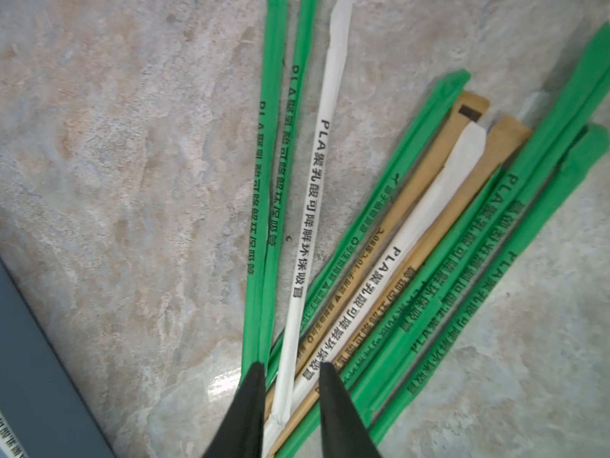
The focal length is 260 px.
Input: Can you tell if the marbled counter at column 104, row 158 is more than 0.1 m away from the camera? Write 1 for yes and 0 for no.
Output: 1
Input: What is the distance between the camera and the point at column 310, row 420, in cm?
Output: 16.1 cm
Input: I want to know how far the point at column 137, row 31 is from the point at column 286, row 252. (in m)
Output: 0.148 m
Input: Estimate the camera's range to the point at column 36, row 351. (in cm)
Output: 17.3 cm
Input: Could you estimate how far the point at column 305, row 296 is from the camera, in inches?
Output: 6.0 in
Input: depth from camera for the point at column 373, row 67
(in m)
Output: 0.134 m
